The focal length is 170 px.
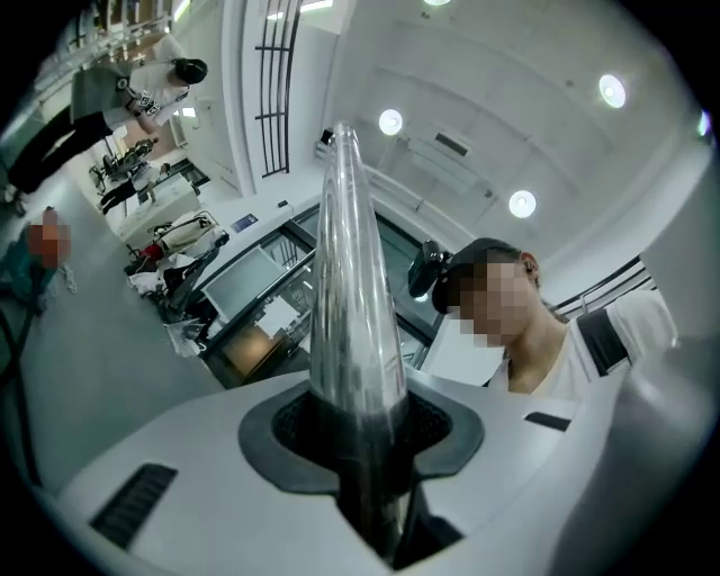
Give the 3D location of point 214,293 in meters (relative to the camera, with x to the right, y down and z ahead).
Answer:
(-2.458, 0.136, 2.408)

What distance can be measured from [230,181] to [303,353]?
4.198m

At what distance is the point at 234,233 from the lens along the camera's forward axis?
257.1 cm

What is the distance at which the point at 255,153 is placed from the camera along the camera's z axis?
8.238ft

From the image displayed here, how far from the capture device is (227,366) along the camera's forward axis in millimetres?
1969

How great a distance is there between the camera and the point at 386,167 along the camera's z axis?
150.76 inches

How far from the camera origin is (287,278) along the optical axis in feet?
9.126

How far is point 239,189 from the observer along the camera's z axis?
2.945 m

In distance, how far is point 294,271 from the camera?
284.9 centimetres

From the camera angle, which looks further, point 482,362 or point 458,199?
point 458,199

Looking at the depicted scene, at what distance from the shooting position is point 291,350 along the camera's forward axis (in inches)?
89.95

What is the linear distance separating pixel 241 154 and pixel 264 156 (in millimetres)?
702

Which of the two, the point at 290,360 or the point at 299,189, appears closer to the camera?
the point at 290,360

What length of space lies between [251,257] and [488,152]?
17.046 feet

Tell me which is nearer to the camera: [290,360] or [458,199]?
[290,360]

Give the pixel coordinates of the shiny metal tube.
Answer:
(351, 293)

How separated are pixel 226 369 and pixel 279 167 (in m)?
4.315

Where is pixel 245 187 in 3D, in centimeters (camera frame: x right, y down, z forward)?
(-235.3, -205.3, 290.4)
